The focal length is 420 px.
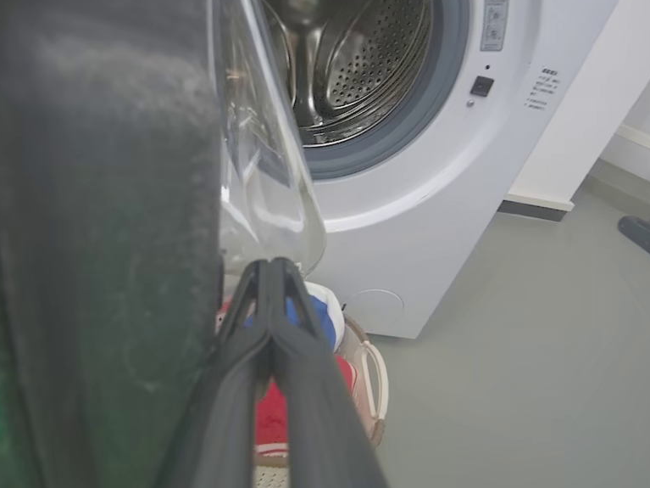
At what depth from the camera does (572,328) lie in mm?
977

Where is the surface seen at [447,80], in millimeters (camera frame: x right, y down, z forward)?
(147, -197, 509)

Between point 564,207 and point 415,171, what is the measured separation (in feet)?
3.29

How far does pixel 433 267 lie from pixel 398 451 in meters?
0.29

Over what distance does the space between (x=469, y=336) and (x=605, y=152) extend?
52.59 inches

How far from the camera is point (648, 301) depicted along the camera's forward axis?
3.727 ft

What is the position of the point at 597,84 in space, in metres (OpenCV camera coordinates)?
(0.718, -0.421, 1.129)

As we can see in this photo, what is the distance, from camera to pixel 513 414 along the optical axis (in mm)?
745

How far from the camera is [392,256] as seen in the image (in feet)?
2.15

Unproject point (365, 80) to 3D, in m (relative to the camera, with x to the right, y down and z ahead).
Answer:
(0.083, -0.342, 0.871)

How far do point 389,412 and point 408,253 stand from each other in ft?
0.87

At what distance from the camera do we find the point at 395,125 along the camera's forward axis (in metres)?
0.54

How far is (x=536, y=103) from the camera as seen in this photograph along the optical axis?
1.692 feet

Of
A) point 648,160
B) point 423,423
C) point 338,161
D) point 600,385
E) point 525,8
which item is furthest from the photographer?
point 648,160

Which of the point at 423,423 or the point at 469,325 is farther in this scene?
the point at 469,325

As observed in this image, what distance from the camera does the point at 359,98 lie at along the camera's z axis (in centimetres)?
88.2

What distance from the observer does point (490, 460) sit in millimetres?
663

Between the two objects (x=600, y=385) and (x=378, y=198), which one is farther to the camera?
(x=600, y=385)

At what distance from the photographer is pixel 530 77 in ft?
1.62

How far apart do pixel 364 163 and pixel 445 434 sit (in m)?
0.45

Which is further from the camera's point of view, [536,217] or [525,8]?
[536,217]

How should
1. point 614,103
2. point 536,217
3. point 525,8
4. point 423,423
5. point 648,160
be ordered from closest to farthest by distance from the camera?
point 525,8, point 423,423, point 614,103, point 536,217, point 648,160

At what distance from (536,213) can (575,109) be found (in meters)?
0.34
